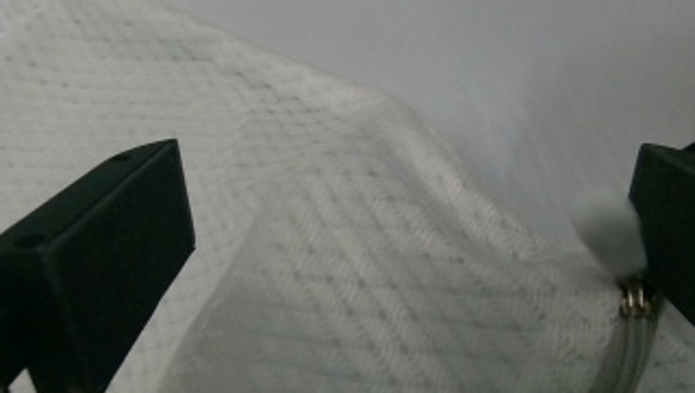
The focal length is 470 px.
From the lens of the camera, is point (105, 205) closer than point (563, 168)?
Yes

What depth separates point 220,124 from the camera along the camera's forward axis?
16.9 centimetres

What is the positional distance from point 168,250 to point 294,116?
0.290 ft

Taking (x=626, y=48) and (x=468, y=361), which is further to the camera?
(x=626, y=48)

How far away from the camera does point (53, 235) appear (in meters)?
0.063

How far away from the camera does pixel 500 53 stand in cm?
18.4

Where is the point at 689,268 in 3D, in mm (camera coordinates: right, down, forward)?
(59, 12, 78)

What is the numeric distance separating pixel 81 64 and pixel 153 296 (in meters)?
0.136

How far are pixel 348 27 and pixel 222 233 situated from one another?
0.326 ft

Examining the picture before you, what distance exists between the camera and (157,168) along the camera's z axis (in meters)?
0.085

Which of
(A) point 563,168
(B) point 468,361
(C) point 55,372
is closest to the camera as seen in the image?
(C) point 55,372

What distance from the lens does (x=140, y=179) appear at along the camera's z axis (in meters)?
0.080

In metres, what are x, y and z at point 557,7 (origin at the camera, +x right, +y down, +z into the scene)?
(0.089, -0.080, 0.191)

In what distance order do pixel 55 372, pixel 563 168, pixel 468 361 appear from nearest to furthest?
pixel 55 372
pixel 468 361
pixel 563 168

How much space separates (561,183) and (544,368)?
75 mm

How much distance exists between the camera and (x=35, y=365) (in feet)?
0.219

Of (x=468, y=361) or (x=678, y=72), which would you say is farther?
(x=678, y=72)

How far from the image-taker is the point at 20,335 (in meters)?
0.065

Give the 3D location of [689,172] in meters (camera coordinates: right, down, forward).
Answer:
(0.058, -0.004, 0.076)

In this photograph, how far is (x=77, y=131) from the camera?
0.560 feet

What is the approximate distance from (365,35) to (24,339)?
15.9 cm

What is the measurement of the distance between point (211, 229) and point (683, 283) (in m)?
0.125

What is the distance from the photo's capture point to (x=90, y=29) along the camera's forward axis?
18.7cm
